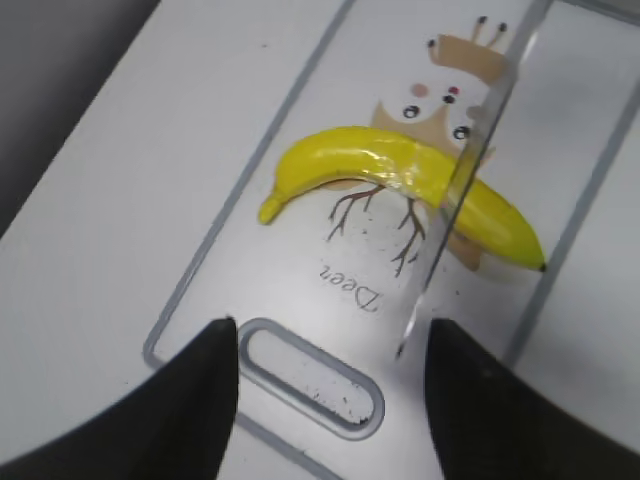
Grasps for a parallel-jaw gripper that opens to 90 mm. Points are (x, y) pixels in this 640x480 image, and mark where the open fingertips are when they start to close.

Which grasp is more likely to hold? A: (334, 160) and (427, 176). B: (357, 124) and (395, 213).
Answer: B

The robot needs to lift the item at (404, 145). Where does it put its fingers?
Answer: [[373, 124], [386, 213]]

